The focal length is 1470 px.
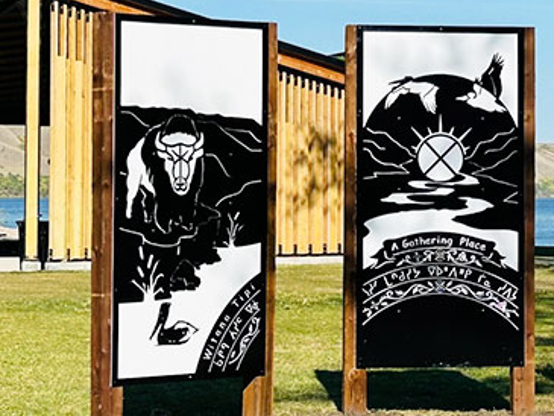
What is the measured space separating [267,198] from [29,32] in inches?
732

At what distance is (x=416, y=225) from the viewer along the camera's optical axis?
11110 mm

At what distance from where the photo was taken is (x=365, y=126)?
11.1 m

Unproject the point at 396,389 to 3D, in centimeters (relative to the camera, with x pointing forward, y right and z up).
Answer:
(1264, 104, -156)

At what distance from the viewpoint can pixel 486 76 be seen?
10997 millimetres

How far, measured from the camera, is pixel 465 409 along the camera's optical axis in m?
11.6

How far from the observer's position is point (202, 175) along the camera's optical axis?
1058 centimetres

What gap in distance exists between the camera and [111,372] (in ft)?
33.8

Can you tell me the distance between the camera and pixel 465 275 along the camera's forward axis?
36.5 ft

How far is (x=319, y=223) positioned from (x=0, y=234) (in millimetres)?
12182

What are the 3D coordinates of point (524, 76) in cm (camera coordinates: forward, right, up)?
(1099, 188, 100)

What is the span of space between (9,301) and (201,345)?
11446 millimetres

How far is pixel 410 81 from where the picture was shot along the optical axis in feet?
36.2

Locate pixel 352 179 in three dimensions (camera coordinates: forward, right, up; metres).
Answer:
(11.06, 0.57, 0.21)

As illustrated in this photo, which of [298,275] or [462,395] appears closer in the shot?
[462,395]

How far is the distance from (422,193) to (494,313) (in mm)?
1064

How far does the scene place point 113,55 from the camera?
10283 millimetres

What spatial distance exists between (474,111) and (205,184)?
6.95 feet

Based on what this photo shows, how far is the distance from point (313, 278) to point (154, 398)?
45.6 ft
